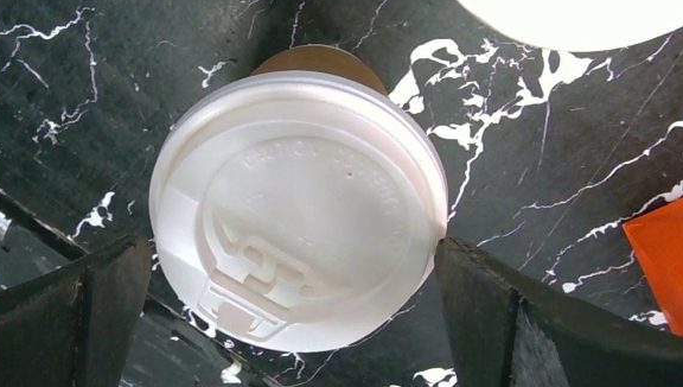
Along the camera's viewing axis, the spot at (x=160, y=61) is 22.3 centimetres out.
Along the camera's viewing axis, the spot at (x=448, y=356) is 31.1 centimetres out.
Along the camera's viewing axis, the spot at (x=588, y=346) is 7.1 centimetres out.
